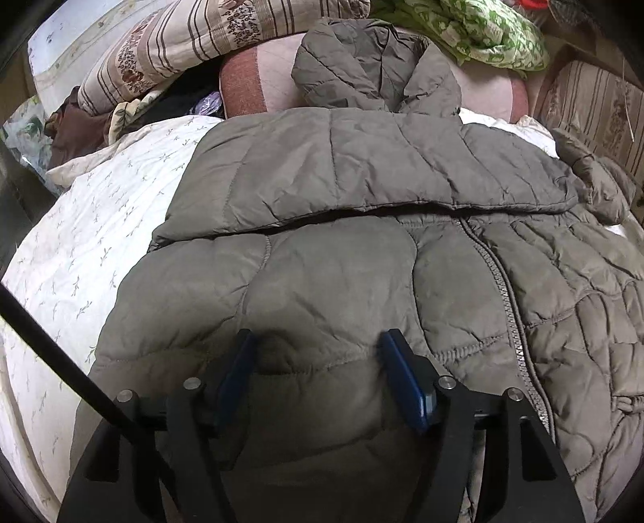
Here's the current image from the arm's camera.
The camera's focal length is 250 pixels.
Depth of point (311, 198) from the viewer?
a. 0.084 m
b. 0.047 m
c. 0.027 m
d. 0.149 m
d.
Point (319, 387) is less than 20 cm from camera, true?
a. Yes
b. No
a.
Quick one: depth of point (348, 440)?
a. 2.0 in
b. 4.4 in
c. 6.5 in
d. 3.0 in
d.
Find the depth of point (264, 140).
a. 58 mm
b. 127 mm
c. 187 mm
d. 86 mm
c.
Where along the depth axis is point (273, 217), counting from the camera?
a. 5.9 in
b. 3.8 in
a.
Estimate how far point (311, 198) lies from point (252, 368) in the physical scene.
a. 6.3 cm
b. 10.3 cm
b.
